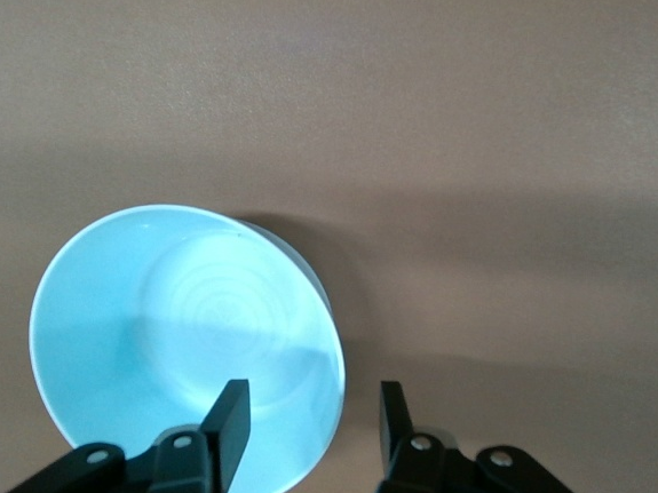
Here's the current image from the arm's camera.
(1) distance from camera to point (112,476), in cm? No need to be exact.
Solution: 11 centimetres
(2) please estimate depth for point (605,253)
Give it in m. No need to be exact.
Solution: 0.17 metres
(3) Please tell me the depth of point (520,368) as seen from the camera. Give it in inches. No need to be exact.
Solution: 7 inches
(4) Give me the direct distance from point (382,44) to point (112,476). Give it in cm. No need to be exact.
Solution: 16 centimetres
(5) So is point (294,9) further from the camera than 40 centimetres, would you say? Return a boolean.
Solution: false
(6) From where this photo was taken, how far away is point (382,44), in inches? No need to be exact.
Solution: 7 inches
